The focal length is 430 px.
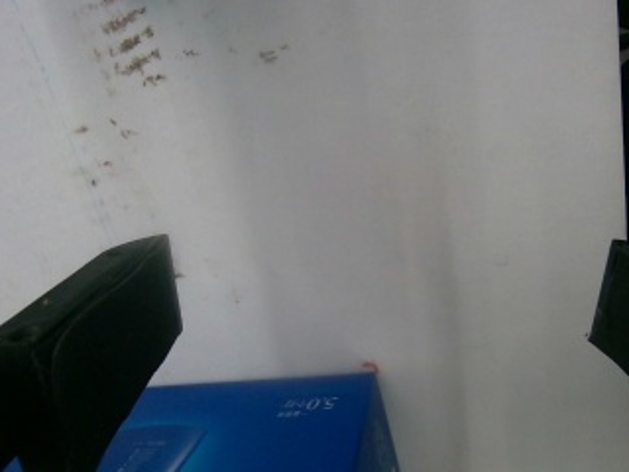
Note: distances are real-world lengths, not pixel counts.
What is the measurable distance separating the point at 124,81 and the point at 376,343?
21.1cm

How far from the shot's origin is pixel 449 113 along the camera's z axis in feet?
0.690

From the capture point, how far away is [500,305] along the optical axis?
0.233 m

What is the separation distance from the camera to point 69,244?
293 millimetres

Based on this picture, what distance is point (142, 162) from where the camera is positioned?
261 mm

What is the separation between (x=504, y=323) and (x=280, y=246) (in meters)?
0.137

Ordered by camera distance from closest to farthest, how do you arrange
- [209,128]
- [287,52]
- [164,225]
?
[287,52]
[209,128]
[164,225]

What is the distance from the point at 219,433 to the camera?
24.3cm

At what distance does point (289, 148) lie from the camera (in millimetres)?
236

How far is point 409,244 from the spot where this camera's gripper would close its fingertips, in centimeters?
12.8

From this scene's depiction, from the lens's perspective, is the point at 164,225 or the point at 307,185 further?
the point at 164,225

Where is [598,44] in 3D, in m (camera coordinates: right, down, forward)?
(0.130, -0.088, 0.186)

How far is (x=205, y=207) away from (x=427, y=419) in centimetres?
19.2

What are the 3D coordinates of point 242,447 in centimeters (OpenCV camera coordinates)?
(-3.8, 11.2, 22.7)

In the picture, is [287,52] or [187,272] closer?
[287,52]

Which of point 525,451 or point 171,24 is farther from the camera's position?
point 525,451

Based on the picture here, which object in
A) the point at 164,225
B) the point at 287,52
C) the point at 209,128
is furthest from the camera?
the point at 164,225

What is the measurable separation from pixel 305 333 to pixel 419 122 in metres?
0.143

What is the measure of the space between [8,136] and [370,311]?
0.250m

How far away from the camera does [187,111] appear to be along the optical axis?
244 mm

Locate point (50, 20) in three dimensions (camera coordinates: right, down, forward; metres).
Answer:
(-0.148, -0.121, 0.248)

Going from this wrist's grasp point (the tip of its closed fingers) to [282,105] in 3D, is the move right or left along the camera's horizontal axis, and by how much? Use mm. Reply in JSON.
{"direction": "left", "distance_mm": 34}

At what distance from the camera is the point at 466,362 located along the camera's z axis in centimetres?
24.9

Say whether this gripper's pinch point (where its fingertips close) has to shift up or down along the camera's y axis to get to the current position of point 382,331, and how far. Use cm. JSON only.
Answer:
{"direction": "down", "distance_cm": 5.0}

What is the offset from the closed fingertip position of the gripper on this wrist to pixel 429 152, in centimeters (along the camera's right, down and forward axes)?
(4.3, -5.1, 10.6)

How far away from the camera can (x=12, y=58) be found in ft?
0.856

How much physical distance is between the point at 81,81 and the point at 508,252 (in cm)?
26.0
